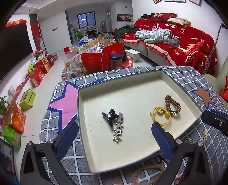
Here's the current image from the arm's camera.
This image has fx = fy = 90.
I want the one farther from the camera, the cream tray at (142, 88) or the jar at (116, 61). The farther one is the jar.
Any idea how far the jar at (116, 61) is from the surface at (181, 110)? My estimate is 54 cm.
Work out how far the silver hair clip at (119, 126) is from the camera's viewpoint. Close to 18 cm.
